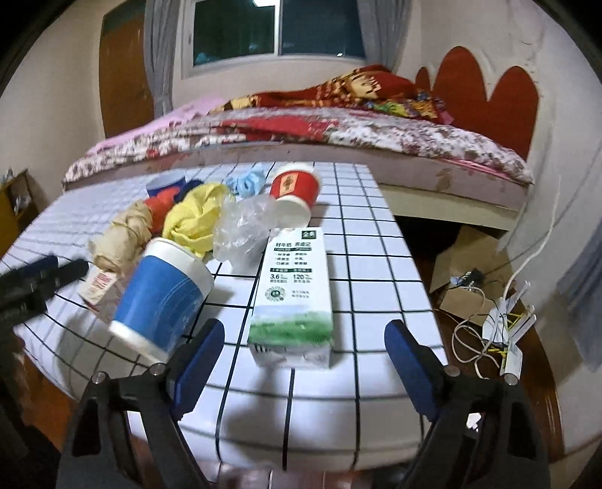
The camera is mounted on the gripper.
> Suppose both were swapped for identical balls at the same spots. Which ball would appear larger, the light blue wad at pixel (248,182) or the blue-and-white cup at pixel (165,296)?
the blue-and-white cup
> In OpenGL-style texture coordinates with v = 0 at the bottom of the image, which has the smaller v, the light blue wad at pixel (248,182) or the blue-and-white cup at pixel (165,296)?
the blue-and-white cup
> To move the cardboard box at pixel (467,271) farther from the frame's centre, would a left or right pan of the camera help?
left
